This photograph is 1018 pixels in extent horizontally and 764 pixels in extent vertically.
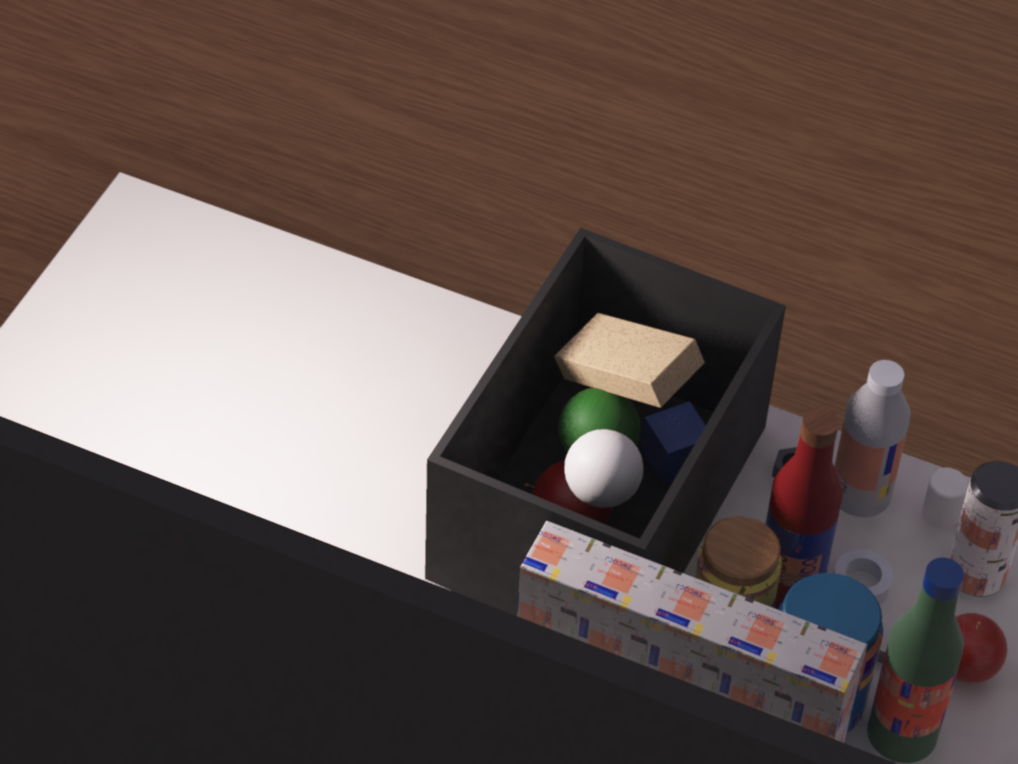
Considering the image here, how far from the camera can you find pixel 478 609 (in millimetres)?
1671

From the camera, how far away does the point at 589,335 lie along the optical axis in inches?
94.11

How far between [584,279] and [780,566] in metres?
0.355

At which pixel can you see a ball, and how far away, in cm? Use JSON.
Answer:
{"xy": [604, 469], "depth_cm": 228.6}

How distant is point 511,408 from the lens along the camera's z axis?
241.8cm

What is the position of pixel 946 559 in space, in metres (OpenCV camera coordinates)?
(0.344, 0.140, 2.136)

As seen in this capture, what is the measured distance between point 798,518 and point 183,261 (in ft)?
2.284

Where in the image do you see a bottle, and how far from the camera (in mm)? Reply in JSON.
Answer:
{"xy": [919, 669], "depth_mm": 2180}

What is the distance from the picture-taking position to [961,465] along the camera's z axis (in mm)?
3708

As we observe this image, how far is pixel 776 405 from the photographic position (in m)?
3.766

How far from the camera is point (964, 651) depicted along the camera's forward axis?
7.549 ft

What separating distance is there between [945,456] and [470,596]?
1.486m

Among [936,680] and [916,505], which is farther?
[916,505]

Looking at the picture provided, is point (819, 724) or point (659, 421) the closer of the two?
point (819, 724)

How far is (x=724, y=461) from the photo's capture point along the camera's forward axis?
2.386 meters

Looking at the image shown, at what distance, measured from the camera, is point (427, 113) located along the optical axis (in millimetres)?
4112

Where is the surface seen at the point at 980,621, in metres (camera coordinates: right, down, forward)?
(0.402, 0.204, 2.314)

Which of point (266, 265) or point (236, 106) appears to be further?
point (236, 106)

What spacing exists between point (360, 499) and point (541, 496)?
0.177 m
